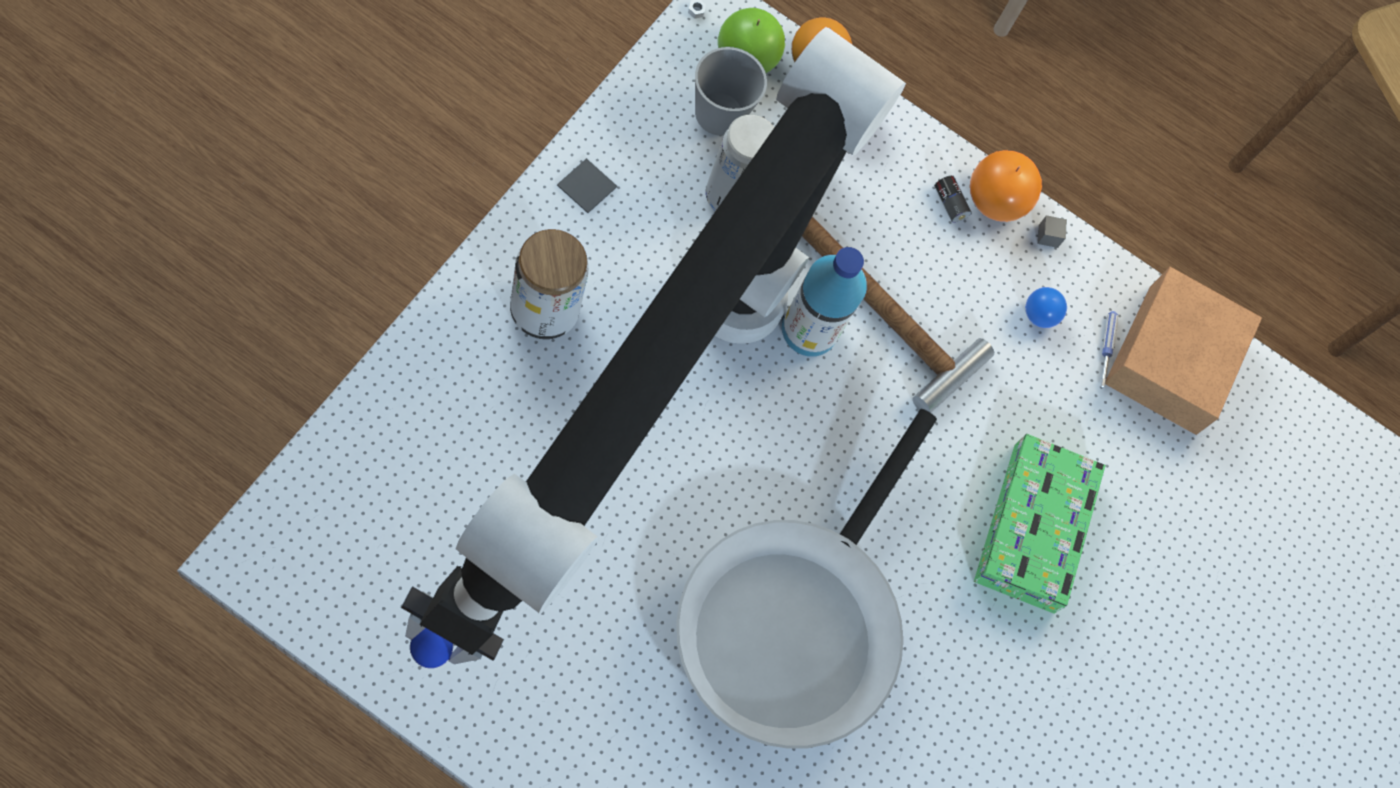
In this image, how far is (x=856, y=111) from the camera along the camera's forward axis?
1.454 m

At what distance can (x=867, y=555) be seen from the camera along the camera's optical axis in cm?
175.0

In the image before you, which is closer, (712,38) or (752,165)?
(752,165)

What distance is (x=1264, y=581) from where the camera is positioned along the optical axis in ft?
6.110

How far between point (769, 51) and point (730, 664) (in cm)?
71.4

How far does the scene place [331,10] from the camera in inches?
111.52

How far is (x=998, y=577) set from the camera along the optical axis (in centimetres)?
176.9

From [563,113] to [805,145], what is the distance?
145.4 cm

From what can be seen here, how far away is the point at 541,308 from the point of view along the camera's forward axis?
1742mm

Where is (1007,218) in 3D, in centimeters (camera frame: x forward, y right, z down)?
(193.1, 35.9, -20.5)

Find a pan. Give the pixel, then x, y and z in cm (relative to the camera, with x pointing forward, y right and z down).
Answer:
[796, 623], at (175.5, 10.3, 24.4)

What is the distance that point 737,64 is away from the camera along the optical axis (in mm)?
1921

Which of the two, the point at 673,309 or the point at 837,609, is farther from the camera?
the point at 837,609

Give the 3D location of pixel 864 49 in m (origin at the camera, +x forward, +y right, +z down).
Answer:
(2.977, 0.296, -0.621)

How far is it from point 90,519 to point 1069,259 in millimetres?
1482

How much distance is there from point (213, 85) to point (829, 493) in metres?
1.471

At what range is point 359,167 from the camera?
8.985 feet

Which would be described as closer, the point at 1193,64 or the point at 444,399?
the point at 444,399
